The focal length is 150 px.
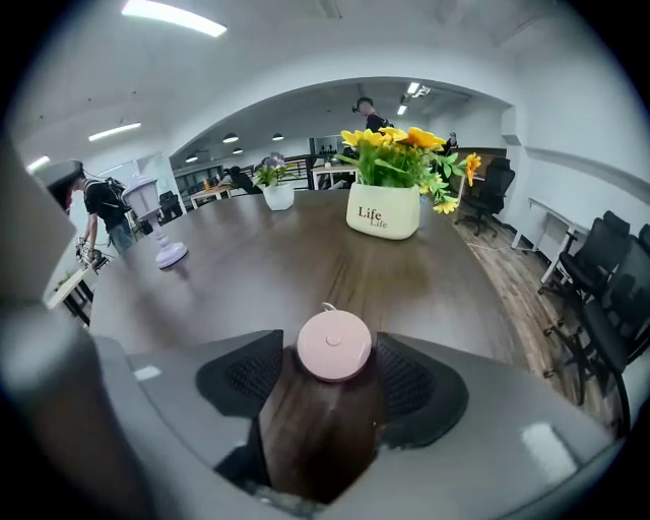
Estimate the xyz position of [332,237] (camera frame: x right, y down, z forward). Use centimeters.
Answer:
(0.6, -3.3, 24.7)

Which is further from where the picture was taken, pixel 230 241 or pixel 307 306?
pixel 230 241

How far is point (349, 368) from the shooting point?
0.253 ft

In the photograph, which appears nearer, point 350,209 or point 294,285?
point 294,285

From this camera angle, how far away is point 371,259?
18.9 cm

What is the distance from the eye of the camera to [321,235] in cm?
25.9

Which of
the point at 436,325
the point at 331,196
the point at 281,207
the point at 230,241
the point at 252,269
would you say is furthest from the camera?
the point at 331,196

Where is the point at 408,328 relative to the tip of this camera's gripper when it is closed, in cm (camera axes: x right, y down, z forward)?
(7.1, 0.4, 0.1)

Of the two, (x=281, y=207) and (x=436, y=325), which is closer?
(x=436, y=325)

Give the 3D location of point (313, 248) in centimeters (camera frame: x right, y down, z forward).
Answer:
(-2.3, -1.3, 22.4)

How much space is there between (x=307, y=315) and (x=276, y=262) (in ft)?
0.33

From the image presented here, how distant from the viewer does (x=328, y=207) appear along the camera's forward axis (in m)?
0.39

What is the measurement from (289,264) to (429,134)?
24.9cm

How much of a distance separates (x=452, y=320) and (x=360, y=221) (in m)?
0.18

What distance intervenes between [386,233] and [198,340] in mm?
262

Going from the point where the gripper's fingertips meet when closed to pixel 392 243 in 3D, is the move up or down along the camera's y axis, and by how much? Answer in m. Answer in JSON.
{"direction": "up", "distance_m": 0.074}

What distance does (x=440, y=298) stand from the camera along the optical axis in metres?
0.13

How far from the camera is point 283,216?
364mm

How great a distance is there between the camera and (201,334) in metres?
0.11

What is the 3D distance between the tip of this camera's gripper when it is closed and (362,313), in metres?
0.04

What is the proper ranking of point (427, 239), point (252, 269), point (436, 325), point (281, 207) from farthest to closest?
1. point (281, 207)
2. point (427, 239)
3. point (252, 269)
4. point (436, 325)

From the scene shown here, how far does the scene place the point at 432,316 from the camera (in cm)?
11.2

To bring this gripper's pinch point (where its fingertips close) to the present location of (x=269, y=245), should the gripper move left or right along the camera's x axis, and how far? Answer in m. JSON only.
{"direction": "left", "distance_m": 0.092}

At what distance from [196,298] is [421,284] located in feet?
0.86

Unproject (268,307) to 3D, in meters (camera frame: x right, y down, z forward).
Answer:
(-0.058, 0.049, 0.138)

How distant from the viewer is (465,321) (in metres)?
0.10

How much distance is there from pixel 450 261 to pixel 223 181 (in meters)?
2.95
